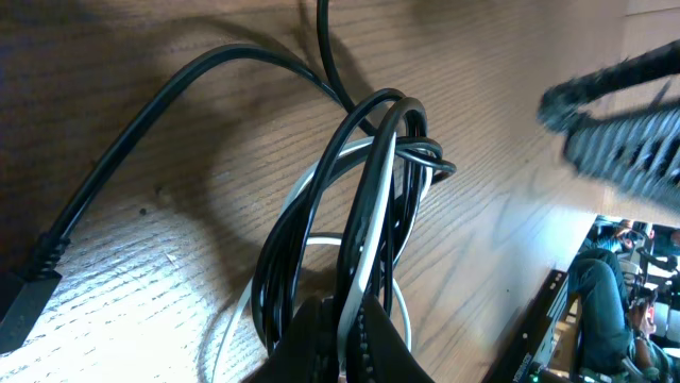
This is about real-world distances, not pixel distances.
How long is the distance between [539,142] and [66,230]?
420 millimetres

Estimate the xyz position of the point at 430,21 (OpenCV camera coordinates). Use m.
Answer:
(0.052, -0.101, 0.203)

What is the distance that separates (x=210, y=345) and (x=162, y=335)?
0.021 m

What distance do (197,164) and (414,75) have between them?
0.444 feet

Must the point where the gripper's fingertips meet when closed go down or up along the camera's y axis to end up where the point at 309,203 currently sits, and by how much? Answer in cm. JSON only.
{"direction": "up", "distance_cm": 3.0}

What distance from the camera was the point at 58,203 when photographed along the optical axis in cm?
9.4

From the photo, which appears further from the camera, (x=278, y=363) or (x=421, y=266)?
(x=421, y=266)

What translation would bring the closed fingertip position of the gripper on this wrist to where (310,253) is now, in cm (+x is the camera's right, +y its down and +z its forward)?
(-1.4, -0.4, 6.9)

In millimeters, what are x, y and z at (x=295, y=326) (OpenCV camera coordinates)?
(-10, 29, 74)

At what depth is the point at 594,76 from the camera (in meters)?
0.148

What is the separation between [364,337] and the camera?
0.234 feet

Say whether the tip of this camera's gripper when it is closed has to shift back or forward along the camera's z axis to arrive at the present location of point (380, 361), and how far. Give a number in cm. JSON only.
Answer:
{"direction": "back", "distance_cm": 3.4}

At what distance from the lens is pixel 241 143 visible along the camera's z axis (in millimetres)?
130

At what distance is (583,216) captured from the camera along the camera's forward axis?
2.110 feet

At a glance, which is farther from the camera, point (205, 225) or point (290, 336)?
point (205, 225)

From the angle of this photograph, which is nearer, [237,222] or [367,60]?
[237,222]

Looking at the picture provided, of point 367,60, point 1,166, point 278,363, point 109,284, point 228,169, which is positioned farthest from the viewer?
point 367,60

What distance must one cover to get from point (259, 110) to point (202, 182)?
3.5 centimetres

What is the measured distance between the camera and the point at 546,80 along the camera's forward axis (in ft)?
1.220

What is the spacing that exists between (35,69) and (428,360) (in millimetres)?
286

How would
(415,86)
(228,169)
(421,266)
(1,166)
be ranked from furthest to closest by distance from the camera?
(421,266)
(415,86)
(228,169)
(1,166)

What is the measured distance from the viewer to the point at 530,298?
0.459m

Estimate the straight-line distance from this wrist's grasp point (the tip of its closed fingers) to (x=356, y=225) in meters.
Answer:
0.025

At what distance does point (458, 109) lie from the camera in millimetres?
242

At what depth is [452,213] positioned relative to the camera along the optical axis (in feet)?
0.848

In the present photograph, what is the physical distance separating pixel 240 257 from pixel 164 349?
1.59 inches

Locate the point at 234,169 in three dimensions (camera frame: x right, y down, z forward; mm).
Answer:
(-41, -8, 129)
